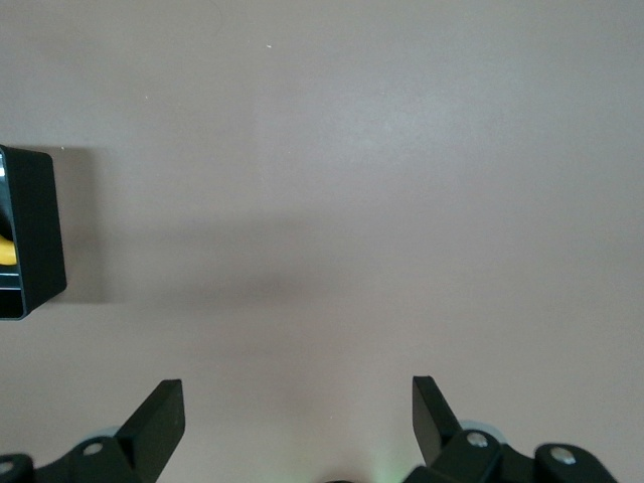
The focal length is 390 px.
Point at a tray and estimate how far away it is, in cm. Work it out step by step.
Position in the image: (30, 232)
Opposite edges: (33, 151), (33, 310)
Span in the image = 310 − 151 = 159 px
Real span ≈ 22.7 cm
Distance = focal length × real span ÷ span in the image = 390 × 22.7 ÷ 159 = 55.7 cm
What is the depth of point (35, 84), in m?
0.584
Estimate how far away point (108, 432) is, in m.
0.684
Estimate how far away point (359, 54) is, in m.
0.564
